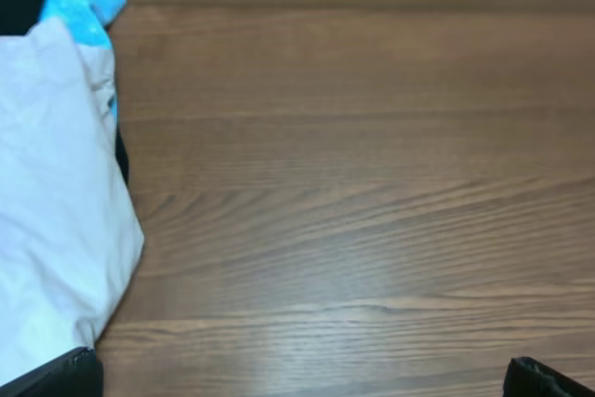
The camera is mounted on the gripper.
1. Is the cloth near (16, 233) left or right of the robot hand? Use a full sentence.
The lateral correction needed for the cloth near (16, 233) is to the left.
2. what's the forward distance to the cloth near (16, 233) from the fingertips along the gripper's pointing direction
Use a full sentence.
Along where the gripper points, the separation between its tips and the cloth near (16, 233) is 212 millimeters.
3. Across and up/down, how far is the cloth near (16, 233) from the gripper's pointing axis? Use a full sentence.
Aligning the claw with the cloth near (16, 233) in the gripper's frame takes 220 millimeters left and 76 millimeters down.
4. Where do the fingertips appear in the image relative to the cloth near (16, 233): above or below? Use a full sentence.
In the image, the fingertips are below the cloth near (16, 233).
